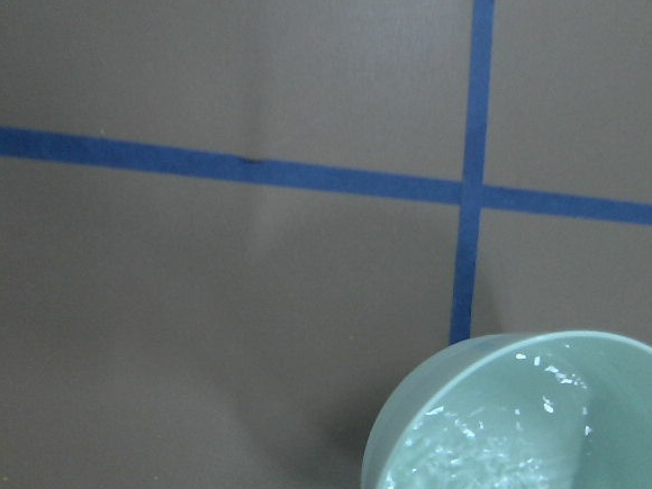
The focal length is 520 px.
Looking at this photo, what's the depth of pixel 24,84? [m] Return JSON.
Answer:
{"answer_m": 0.183}
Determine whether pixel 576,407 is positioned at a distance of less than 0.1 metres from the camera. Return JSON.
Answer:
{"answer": false}
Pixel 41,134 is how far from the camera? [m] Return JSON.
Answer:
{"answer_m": 0.185}
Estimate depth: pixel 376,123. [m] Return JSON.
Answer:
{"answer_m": 0.213}
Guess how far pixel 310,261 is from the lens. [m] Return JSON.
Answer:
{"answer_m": 0.209}
